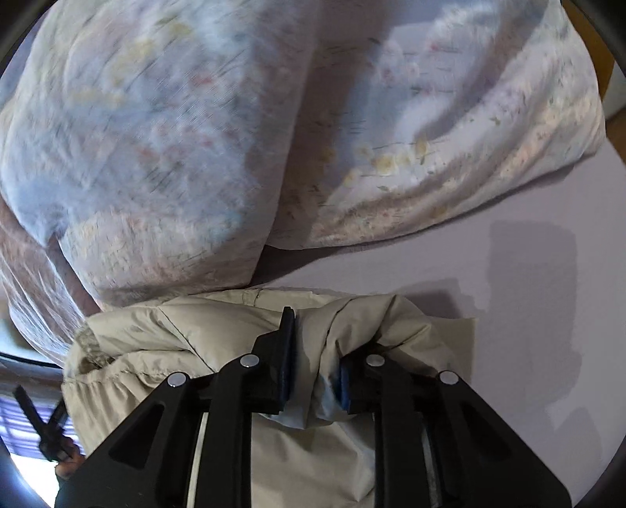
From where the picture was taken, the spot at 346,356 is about 83 mm away.
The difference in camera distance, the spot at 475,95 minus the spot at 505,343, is -42 mm.
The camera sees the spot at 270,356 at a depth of 81 mm.
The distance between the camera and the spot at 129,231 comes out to 94 mm.
